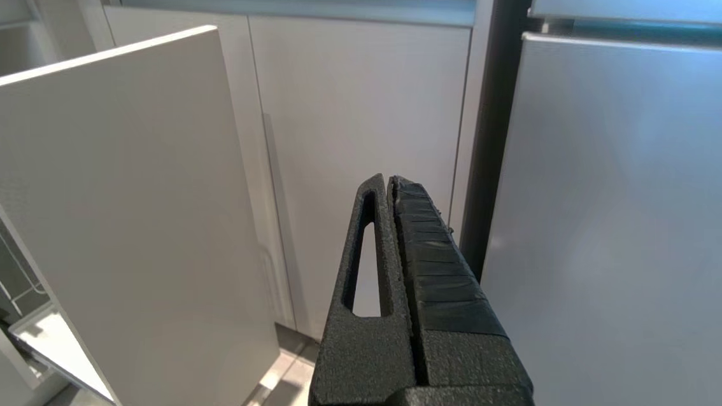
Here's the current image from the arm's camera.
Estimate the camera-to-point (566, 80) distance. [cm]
35.1 cm
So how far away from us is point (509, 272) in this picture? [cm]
47.2 cm
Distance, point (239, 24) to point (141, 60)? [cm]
17.6 cm
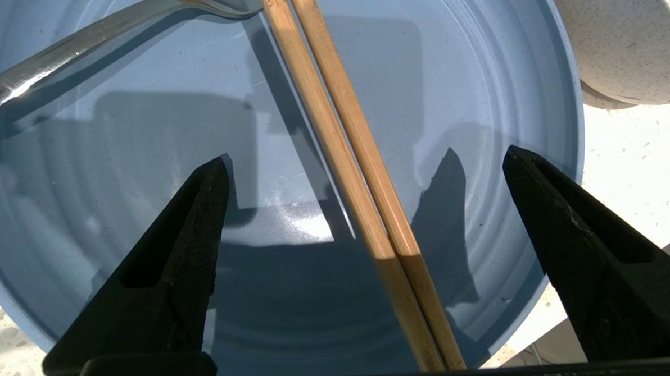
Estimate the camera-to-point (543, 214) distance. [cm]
10.6 cm
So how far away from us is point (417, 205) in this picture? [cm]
13.9 cm
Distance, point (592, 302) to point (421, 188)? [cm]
6.7 cm
